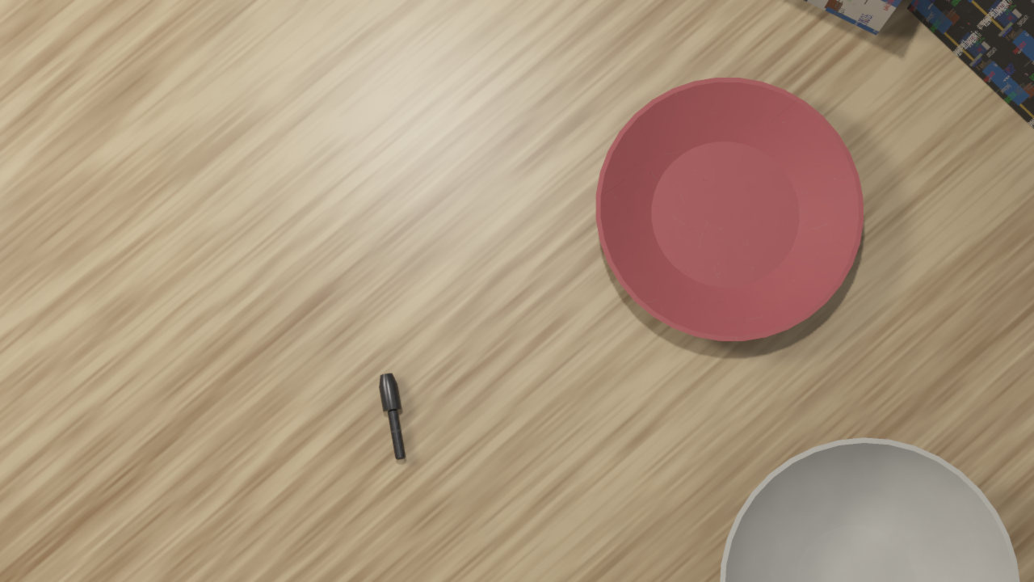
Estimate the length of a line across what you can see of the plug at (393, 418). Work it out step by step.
Physical size ≈ 5.2 cm
Edge pixels: (386, 373), (400, 459)
Apparent size = √((400 - 386)² + (459 - 373)²) = 87 px
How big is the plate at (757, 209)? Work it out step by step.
Physical size ≈ 16.1 cm
Edge pixels: (595, 209), (863, 209)
Apparent size = 863 - 595 = 268 px
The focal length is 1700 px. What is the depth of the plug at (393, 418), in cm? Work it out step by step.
Depth = focal length × physical size / apparent size = 1700 × 5.2 / 87 = 101.6 cm
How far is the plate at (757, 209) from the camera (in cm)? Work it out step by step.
Depth = focal length × physical size / apparent size = 1700 × 16.1 / 268 = 102.1 cm
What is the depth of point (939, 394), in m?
1.029
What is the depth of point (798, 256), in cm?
103.3
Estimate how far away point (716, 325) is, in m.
1.015
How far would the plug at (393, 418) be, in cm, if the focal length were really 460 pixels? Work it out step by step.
Depth = focal length × physical size / apparent size = 460 × 5.2 / 87 = 27.5 cm
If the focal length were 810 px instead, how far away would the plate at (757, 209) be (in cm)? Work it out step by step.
Depth = focal length × physical size / apparent size = 810 × 16.1 / 268 = 48.7 cm
